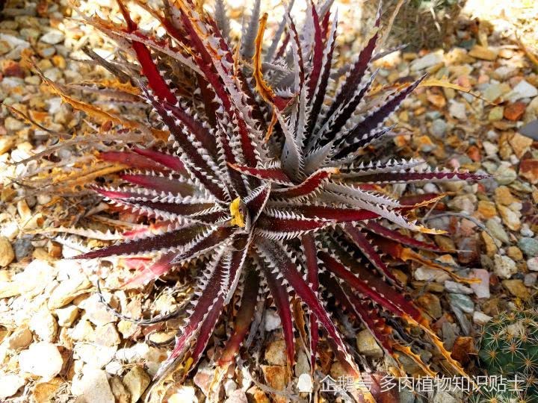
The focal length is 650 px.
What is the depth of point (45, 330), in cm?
51.3
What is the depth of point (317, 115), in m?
0.509
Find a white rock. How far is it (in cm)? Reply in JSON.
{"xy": [41, 360], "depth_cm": 49.8}
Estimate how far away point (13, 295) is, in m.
0.533
